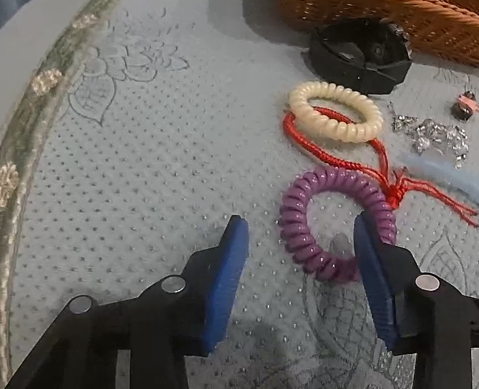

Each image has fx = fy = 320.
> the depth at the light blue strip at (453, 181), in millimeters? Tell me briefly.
About 152 mm from the camera.
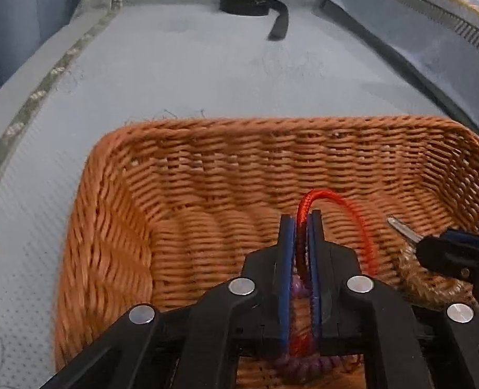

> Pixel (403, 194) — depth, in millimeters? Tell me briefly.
About 236 mm from the camera.
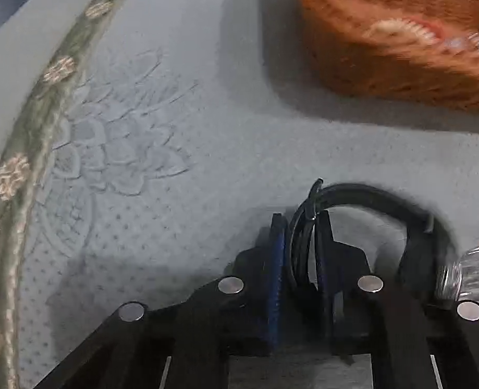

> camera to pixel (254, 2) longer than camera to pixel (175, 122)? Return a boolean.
true
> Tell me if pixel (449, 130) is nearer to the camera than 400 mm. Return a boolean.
true
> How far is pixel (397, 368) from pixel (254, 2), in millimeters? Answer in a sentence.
I'd say 276 mm.
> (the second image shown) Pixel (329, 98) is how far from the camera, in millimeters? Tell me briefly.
Somewhere near 384 mm.
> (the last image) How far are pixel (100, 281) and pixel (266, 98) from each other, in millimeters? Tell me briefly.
Just about 132 mm.
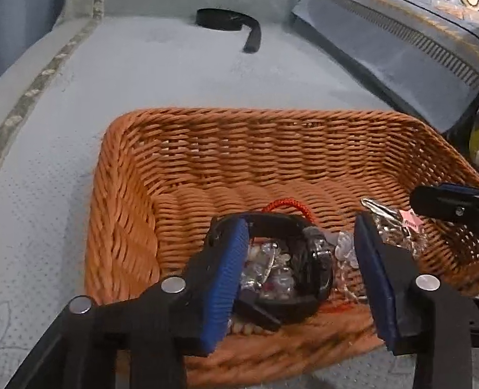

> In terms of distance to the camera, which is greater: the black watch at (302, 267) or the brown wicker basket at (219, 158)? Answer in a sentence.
The brown wicker basket, it's more distant.
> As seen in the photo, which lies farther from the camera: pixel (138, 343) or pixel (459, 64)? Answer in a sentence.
Pixel (459, 64) is the farther one.
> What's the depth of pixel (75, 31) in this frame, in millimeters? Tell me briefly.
651 mm or so.
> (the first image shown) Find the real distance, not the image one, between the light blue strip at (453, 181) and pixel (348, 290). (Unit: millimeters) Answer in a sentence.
My estimate is 93 mm.
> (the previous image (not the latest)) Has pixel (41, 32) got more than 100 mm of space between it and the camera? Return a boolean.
true
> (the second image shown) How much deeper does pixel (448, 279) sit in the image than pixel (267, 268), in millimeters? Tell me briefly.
71 mm.
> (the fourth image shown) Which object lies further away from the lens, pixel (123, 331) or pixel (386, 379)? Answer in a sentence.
That would be pixel (386, 379).
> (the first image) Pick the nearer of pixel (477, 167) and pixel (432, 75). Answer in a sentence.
Pretty sure it's pixel (477, 167).
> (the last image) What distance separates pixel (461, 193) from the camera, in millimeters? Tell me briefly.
Approximately 147 mm.
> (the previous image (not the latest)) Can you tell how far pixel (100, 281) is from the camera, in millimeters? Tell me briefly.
123 mm from the camera.
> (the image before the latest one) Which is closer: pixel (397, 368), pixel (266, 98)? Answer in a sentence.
It looks like pixel (397, 368) is nearer.
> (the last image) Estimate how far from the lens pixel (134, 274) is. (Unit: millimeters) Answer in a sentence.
It's 158 mm away.
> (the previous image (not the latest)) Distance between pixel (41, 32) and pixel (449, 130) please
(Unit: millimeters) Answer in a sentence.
The distance is about 338 mm.
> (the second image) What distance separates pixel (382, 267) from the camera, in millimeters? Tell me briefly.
Around 185 mm.
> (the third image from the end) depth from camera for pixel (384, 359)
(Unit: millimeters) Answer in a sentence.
Pixel (384, 359) sits about 56 mm away.
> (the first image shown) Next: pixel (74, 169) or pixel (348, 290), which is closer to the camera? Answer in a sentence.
Pixel (348, 290) is in front.
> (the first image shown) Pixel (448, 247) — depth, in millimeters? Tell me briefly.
134 mm.
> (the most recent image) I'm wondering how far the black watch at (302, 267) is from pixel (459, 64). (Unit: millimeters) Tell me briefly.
Roughly 474 mm.
